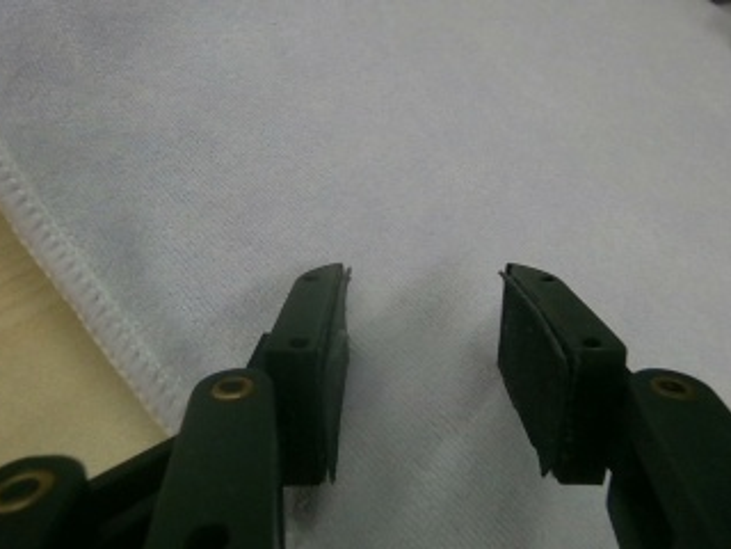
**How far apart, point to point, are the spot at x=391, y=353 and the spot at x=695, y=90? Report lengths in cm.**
19.5 cm.

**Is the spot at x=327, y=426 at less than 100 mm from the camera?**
Yes.

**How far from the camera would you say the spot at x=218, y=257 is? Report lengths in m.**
0.100 m.

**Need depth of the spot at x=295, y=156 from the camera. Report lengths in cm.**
12.5 cm.

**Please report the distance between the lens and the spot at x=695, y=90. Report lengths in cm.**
20.5 cm.

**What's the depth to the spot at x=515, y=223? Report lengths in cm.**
13.8 cm.

